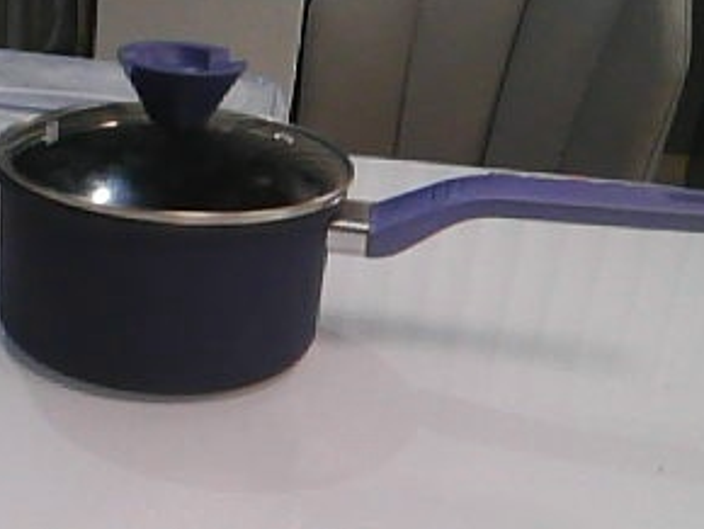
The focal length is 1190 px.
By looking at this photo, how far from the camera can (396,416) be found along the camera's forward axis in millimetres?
552

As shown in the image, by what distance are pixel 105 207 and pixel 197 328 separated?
2.68 inches

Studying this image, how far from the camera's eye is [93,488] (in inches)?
18.09

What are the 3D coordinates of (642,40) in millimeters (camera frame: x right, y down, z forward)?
(332, -260, 1478)

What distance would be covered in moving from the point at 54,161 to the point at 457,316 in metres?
0.243

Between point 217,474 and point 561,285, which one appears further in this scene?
point 561,285

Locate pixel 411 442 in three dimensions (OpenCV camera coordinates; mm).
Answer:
(26, 78, 531)

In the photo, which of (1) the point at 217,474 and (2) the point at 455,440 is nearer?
(1) the point at 217,474

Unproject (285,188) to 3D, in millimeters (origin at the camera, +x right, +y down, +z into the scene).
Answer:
(-30, -35, 545)

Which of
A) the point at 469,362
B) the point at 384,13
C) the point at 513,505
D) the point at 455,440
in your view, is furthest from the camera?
the point at 384,13

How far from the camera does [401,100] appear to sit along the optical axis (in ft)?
5.425

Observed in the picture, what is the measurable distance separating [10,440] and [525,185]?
0.261 meters

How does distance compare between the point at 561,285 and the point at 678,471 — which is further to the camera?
the point at 561,285

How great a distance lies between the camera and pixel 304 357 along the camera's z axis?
23.35 inches

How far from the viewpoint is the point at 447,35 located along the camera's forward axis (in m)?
1.640

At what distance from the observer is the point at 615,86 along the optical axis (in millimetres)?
1506

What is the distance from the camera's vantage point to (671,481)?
1.758 ft

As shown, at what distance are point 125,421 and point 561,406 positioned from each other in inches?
8.29

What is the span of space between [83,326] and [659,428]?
27.0 centimetres

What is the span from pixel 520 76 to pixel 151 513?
4.143ft

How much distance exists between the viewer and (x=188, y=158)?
0.558 m

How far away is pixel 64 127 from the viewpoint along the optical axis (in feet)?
1.876

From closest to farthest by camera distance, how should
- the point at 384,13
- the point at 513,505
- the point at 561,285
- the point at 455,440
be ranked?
the point at 513,505 < the point at 455,440 < the point at 561,285 < the point at 384,13
